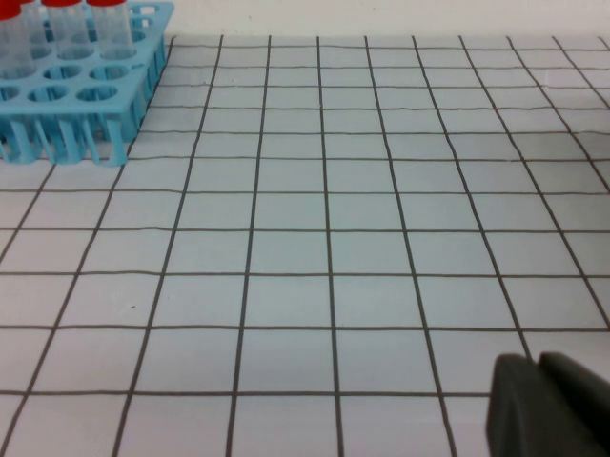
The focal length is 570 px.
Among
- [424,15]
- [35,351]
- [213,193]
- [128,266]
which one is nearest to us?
[35,351]

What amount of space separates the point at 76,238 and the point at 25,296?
0.155ft

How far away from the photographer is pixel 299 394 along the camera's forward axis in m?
0.26

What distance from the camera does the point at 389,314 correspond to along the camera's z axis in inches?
11.68

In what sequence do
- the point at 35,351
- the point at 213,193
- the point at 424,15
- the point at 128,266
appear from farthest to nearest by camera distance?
the point at 424,15
the point at 213,193
the point at 128,266
the point at 35,351

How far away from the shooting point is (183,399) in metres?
0.26

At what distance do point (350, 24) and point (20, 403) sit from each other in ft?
1.43

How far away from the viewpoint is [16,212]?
13.79 inches

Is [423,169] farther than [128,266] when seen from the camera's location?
Yes

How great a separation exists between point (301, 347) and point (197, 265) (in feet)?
0.26

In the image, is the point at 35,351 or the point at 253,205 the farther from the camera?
the point at 253,205

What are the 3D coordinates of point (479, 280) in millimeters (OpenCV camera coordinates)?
(100, 24, 317)

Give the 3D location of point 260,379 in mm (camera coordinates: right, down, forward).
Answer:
(-17, 66, 266)

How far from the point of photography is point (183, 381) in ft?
0.87

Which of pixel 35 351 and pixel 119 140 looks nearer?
pixel 35 351

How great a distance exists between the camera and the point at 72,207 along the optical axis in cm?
35.5

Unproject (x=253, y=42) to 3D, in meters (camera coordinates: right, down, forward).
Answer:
(-0.042, -0.181, 0.537)

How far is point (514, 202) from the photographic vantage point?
0.37 meters

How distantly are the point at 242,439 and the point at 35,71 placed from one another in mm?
289

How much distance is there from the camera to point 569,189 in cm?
38.0

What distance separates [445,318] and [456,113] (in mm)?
212

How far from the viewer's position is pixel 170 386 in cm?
26.2

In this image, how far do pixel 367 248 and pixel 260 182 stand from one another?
90 millimetres
